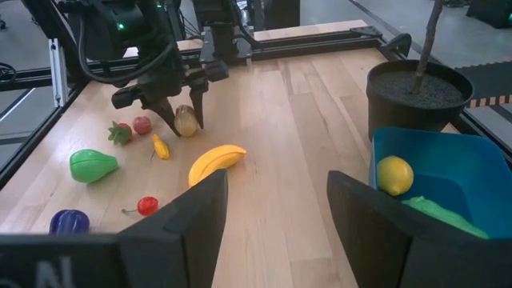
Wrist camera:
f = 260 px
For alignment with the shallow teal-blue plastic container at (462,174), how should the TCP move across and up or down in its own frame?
251 mm to the right and 96 mm down
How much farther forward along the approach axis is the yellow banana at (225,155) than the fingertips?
242 mm
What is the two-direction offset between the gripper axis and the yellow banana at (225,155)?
53 mm to the left and 91 mm down
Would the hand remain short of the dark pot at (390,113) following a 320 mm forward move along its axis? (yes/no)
no
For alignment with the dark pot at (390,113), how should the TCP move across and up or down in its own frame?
157 mm to the right and 23 mm down
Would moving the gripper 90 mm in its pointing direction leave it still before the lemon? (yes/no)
yes
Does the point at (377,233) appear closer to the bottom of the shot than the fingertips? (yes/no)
yes
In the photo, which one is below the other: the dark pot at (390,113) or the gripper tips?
the gripper tips
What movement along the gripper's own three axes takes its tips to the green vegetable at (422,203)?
171 mm to the right, 105 mm down and 142 mm forward
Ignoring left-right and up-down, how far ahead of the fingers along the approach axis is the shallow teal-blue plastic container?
192 mm
